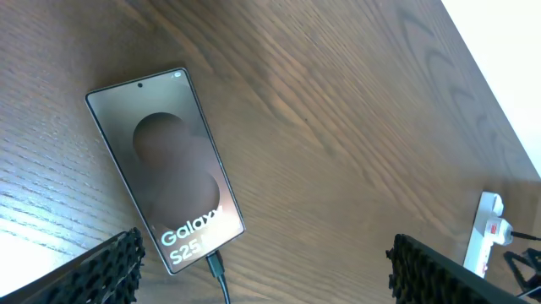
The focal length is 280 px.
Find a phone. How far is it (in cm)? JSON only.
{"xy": [145, 110], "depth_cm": 21.4}
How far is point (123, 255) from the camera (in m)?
0.083
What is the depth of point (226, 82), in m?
0.262
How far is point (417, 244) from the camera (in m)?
0.081
